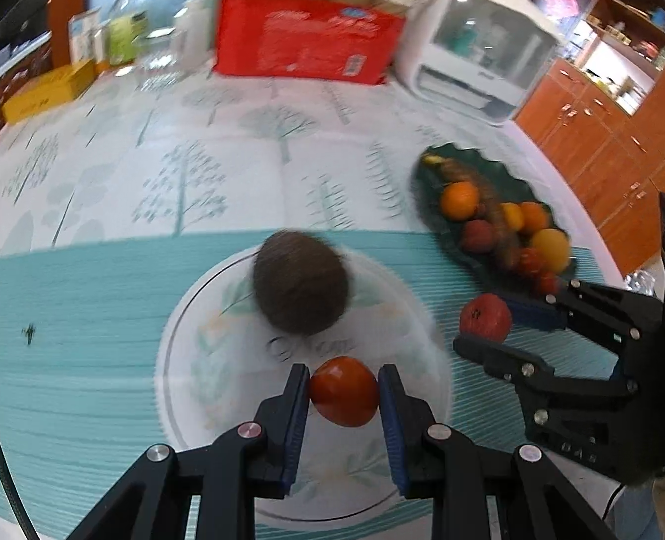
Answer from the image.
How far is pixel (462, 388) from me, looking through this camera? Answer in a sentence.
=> Pixel (462, 388) appears at a camera distance of 7.9 in.
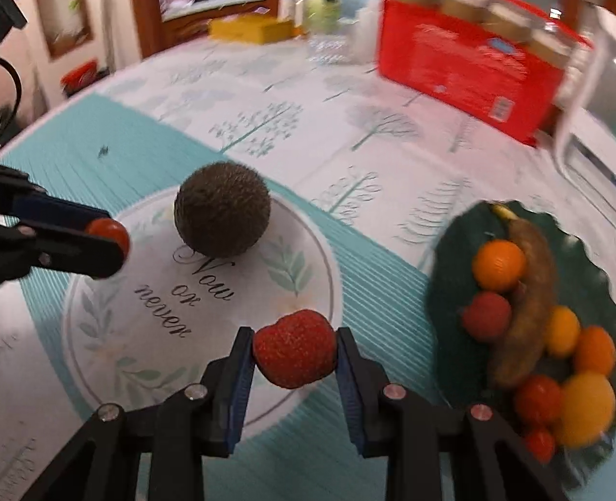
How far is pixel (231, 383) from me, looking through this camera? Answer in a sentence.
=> Pixel (231, 383) appears at a camera distance of 3.2 in.
